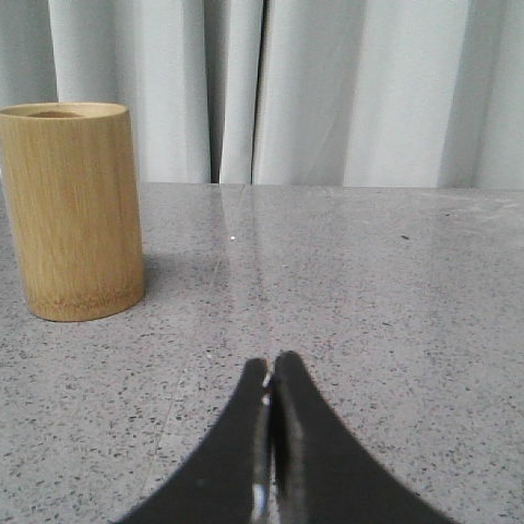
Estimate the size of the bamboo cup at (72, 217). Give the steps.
True size ~ 14.8 cm
Edge pixels: (60, 102), (84, 318)
Size in pixels = sqrt((84 - 60)**2 + (318 - 102)**2) = 217 px
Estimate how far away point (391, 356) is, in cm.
31.3
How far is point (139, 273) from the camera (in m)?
0.367
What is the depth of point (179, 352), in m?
0.313
